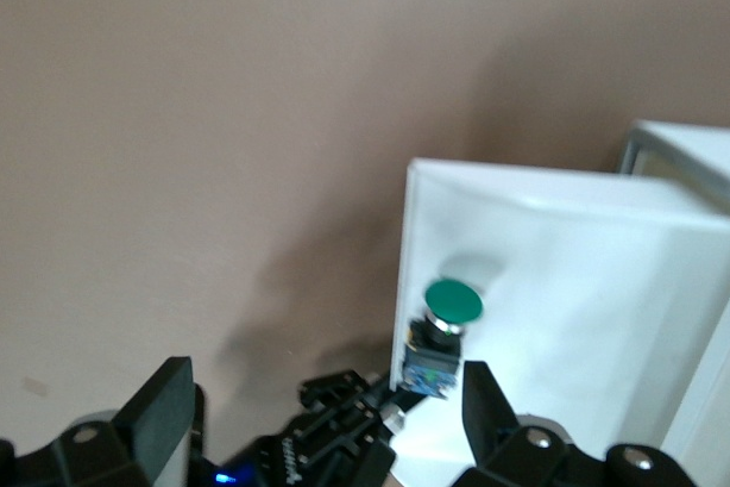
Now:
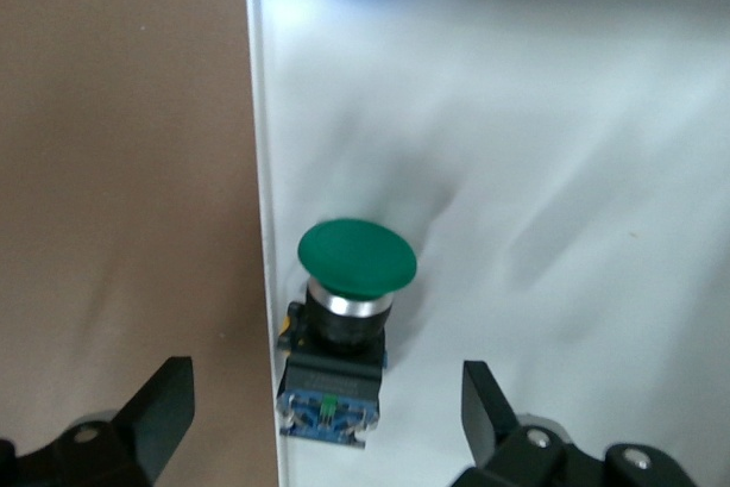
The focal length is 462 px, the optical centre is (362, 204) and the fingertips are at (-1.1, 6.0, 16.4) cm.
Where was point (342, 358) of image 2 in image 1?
[440, 351]
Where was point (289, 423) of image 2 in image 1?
[407, 382]
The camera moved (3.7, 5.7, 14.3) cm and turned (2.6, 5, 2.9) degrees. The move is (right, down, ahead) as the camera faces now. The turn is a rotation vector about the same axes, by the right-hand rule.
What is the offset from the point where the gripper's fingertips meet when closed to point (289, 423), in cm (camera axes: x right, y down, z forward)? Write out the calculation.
Same point in image 1: (407, 382)
Lens distortion: small
Corrected for the turn = (407, 382) rotated by (-2.6, -5, -2.9) degrees = (377, 404)
Shift in x = 377 - 289 = 88 px
Pixels from centre = 377 - 362 = 15 px
Depth = (focal length * move right - pixels from centre * move ahead) / shift = (462 * 3.7 - 15 * 14.3) / 88 = (1709.4 - 214.5) / 88 = 1494.9 / 88 = 17.0 cm
Right of the camera = (x - centre x) * depth / focal length = (289 - 362) * 17.0 / 462 = -2.7 cm
Down from the camera = (y - centre y) * depth / focal length = (423 - 204) * 17.0 / 462 = 8.1 cm
Offset = (right, down, depth) - fingertips = (-2.7, 8.1, 17.0) - (-1.1, 6.0, 16.4) = (-1.6, 2.1, 0.6) cm
Between the fingers? no
